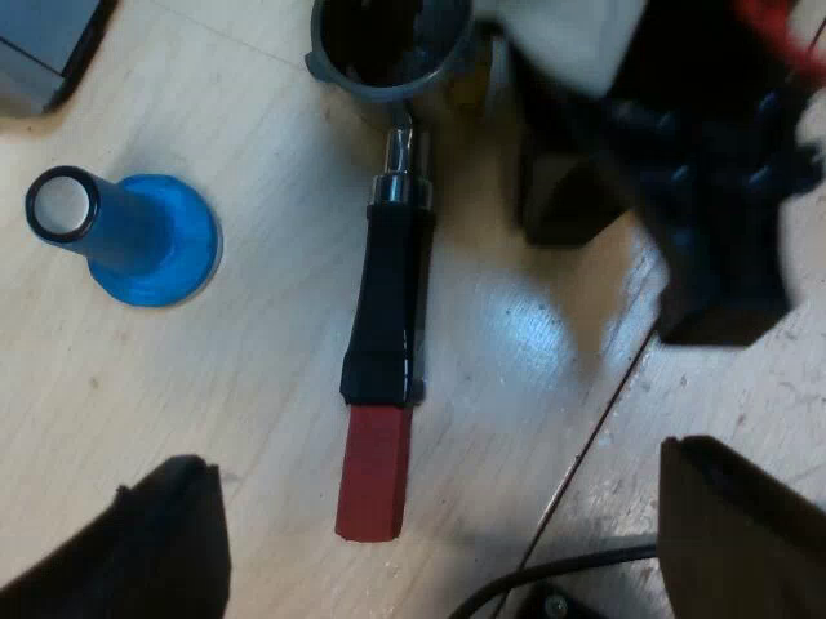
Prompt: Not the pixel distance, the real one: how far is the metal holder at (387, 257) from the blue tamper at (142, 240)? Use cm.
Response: 8.3 cm.

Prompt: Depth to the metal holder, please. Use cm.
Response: 27.5 cm.

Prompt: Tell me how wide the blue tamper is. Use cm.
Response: 4.6 cm.

